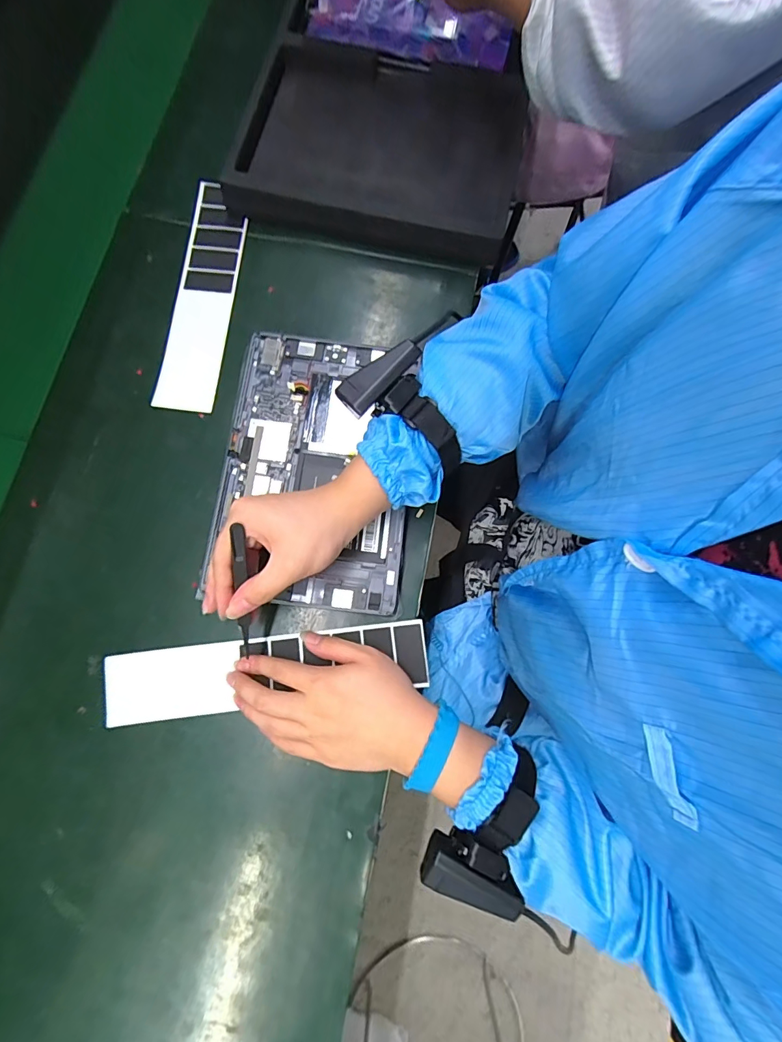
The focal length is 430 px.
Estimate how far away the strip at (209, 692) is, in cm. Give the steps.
Opposite edges: (103, 692), (426, 651)
Actual size: about 27.9 cm
Size in the image = sqrt((426 - 103)^2 + (692 - 651)^2) = 326 px
Distance from the camera = focal length * actual size / size in the image = 430 * 27.9 / 326 = 36.8 cm
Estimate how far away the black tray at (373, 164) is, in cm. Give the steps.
Opposite edges: (243, 126), (516, 176)
Actual size: about 30.6 cm
Size in the image = sqrt((516 - 243)^2 + (176 - 126)^2) = 278 px
Distance from the camera = focal length * actual size / size in the image = 430 * 30.6 / 278 = 47.3 cm
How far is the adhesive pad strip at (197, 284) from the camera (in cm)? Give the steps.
Opposite edges: (218, 183), (168, 409)
Actual size: about 24.0 cm
Size in the image = sqrt((218 - 168)^2 + (409 - 183)^2) = 231 px
Distance from the camera = focal length * actual size / size in the image = 430 * 24.0 / 231 = 44.7 cm
